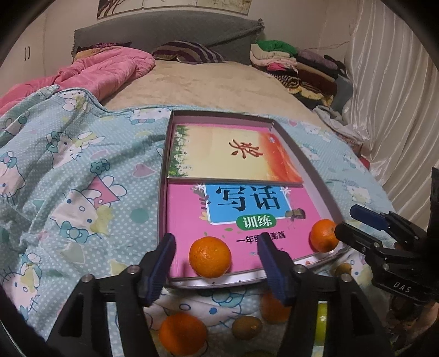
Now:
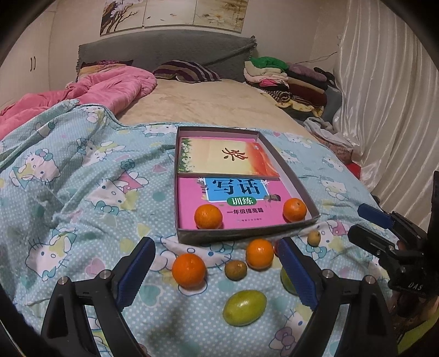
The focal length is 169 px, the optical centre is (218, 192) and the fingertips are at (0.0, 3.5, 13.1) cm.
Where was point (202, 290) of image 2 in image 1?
[201, 352]
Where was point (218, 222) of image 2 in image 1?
[225, 267]
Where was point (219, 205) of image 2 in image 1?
[226, 229]
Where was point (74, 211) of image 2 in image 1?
[42, 230]
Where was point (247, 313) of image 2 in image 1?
out of view
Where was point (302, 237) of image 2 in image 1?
[330, 271]
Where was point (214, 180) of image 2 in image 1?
[219, 188]
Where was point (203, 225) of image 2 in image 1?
[203, 273]
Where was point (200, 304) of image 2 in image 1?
out of view
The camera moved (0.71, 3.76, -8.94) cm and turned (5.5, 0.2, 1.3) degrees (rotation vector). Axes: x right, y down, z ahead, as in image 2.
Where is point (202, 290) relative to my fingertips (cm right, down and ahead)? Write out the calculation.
Same point in image 1: (201, 352)
Lens distortion: too large to triangulate
Depth ≈ 17.3 cm
Right of the camera ≈ -1.9 cm
Down from the camera ≈ 11.5 cm
Offset = (right, down, depth) - fingertips = (-1.9, 11.5, 17.3) - (0.0, 3.5, 13.1) = (-1.9, 8.0, 4.2) cm
Between the fingers? no
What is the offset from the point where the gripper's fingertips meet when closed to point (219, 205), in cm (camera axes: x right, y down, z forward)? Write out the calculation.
Same point in image 1: (226, 229)
Lens distortion: small
Without the rotation = (226, 229) rotated by (-5.5, -0.2, -1.3) degrees = (227, 246)
Disparity in y = 246 - 205 = 41 px
Pixels from centre = 246 - 192 = 54 px
Depth = (focal length · move down - pixels from centre · move ahead) / disparity = (169 · 3.76 - 54 · (-8.94)) / 41 = (635.44 - (-482.76)) / 41 = 1118.2 / 41 = 27.3 cm
Right of the camera = (x - centre x) · depth / focal length = (219 - 218) · 27.3 / 169 = 0.2 cm
Down from the camera = (y - centre y) · depth / focal length = (205 - 192) · 27.3 / 169 = 2.1 cm
Offset = (right, down, depth) - fingertips = (0.2, 2.1, 27.3) - (0.0, 3.5, 13.1) = (0.2, -1.4, 14.2) cm
Between the fingers? no
